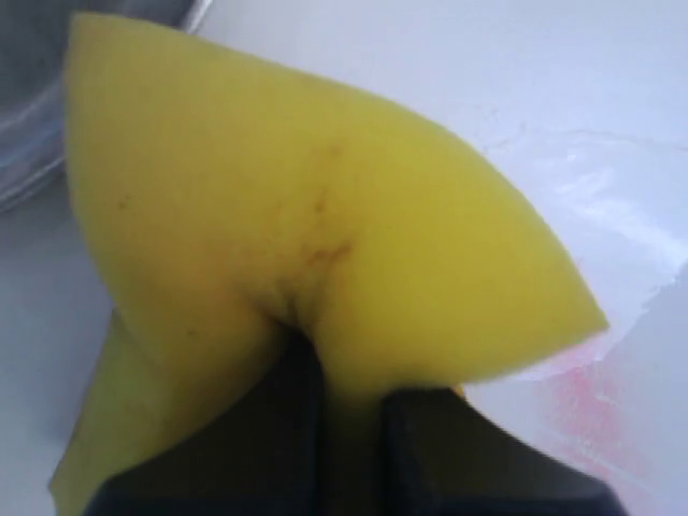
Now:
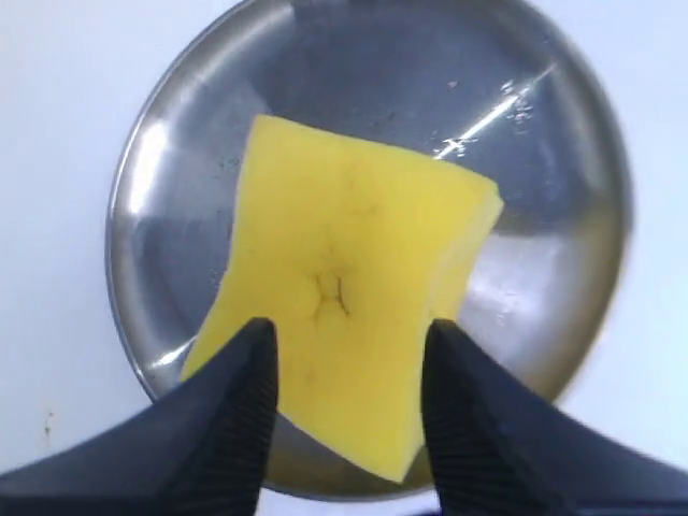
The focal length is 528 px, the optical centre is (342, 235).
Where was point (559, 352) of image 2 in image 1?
out of view
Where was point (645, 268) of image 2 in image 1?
out of view
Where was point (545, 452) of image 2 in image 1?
on the gripper
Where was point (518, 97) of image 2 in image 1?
out of view
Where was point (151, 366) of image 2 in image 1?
out of view
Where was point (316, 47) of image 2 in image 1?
out of view
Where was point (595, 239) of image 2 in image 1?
out of view
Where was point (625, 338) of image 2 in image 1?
out of view
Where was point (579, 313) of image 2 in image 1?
out of view
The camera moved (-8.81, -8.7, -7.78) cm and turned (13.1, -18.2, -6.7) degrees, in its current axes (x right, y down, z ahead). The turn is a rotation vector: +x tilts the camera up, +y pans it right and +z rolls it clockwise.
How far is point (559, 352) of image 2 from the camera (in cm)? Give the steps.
Same point in image 1: out of view, so can't triangulate
Depth ≈ 22.8 cm
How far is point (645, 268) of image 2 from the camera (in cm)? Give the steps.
Same point in image 1: out of view, so can't triangulate
Depth ≈ 22.4 cm
